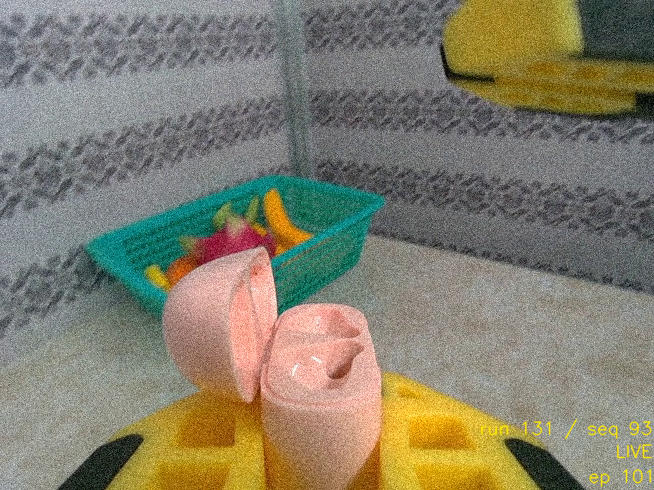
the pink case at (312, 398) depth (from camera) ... 2.3 in
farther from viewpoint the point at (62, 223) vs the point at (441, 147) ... The point at (441, 147)
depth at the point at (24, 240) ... 18.7 in
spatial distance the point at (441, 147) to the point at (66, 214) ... 22.2 in
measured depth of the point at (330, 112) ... 30.2 in
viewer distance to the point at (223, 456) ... 2.3 in
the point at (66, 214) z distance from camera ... 20.0 in
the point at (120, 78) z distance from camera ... 20.8 in
